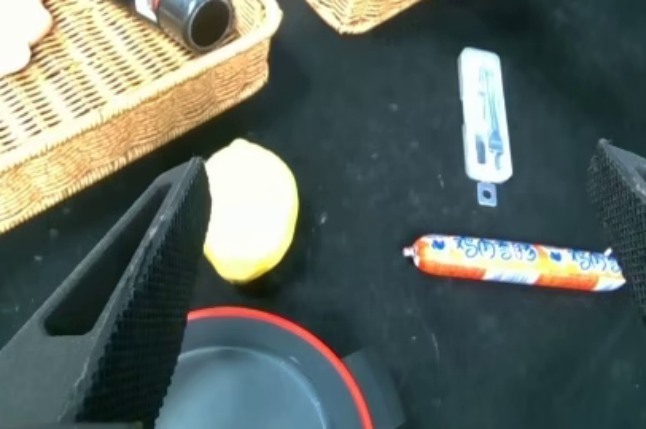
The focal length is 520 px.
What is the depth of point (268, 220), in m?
0.300
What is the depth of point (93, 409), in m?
0.067
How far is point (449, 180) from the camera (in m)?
0.404
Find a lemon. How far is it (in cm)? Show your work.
Pixel: (250, 212)
Opposite edges: (251, 142), (251, 282)
Size in pixels = 282 - 142 = 140 px
Physical size ~ 8.4 cm
Distance from the camera = focal length * physical size / size in pixels = 520 * 8.4 / 140 = 31.2 cm
